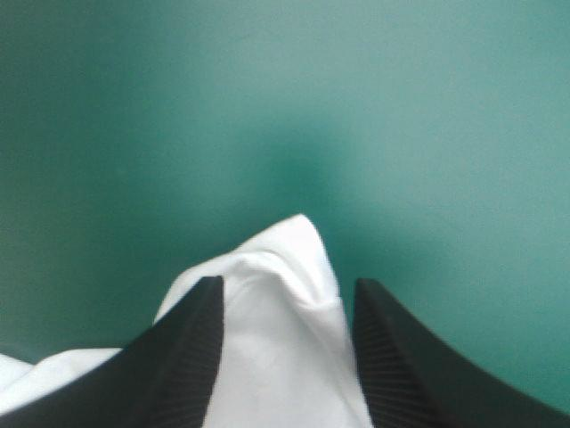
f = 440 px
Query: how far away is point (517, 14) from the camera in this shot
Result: Approximately 0.143 m.
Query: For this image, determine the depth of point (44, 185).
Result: Approximately 0.154 m.
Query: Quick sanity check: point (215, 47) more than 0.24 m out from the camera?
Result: No.
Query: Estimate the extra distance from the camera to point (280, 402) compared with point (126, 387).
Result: Approximately 0.073 m.
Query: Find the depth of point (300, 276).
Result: Approximately 0.137 m.
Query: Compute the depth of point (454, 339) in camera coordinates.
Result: Approximately 0.155 m.
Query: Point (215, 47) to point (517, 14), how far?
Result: Approximately 0.098 m.
